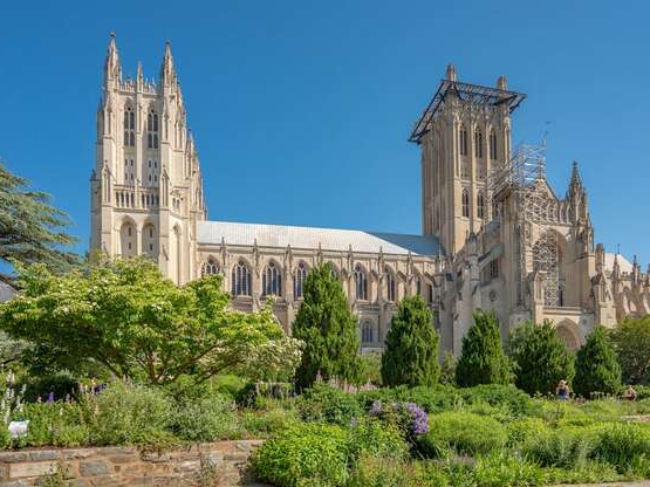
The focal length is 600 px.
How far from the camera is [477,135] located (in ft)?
235

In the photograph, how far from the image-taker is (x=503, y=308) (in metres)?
49.9

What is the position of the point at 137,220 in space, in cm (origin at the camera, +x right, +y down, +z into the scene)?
(-1719, -209, 5537)

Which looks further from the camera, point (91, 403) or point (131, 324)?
point (131, 324)

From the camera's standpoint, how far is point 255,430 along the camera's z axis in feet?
37.5

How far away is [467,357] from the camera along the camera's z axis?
22.2m

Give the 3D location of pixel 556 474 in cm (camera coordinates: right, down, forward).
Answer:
(365, 364, 944)

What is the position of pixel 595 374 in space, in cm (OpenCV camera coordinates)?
(1152, 556, 2556)

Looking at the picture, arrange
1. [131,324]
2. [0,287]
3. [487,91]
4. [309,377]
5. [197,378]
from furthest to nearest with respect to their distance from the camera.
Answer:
[487,91]
[0,287]
[309,377]
[197,378]
[131,324]

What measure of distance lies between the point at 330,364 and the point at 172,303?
20.1 feet

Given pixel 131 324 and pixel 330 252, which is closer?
pixel 131 324

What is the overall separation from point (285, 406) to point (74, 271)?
754cm

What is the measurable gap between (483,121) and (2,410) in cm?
6903

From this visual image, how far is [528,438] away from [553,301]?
40.0 meters

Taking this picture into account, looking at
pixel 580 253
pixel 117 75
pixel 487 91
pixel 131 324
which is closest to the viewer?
pixel 131 324

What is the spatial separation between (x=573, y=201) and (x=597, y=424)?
137ft

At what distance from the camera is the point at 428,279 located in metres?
65.5

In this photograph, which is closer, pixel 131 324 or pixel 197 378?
pixel 131 324

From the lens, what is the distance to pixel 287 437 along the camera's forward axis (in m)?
9.80

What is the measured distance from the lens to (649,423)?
13.2 meters

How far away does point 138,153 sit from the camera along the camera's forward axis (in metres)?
58.6

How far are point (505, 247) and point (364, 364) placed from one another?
3360 centimetres

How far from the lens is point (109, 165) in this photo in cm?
5564
